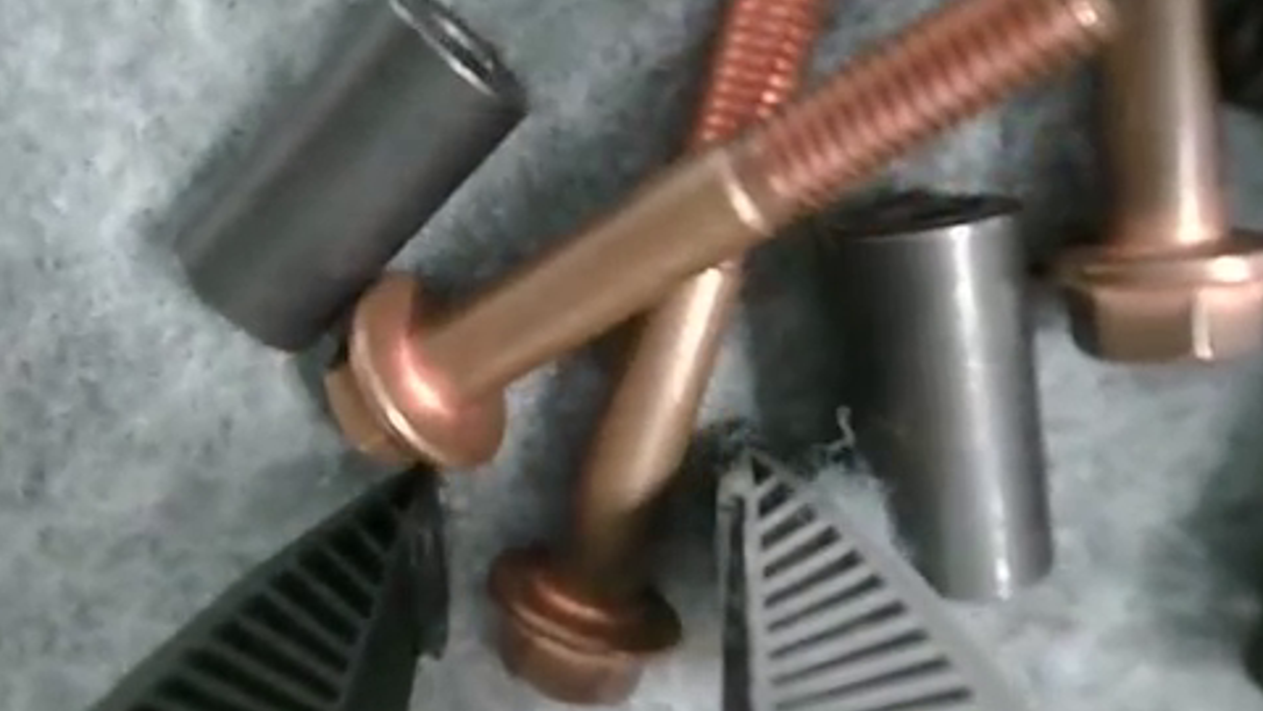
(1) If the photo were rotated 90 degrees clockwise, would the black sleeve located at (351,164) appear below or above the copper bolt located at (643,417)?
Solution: Above
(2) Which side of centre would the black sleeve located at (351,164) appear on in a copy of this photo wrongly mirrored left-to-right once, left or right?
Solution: Right
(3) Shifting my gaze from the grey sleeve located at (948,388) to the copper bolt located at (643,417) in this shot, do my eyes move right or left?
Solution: Left
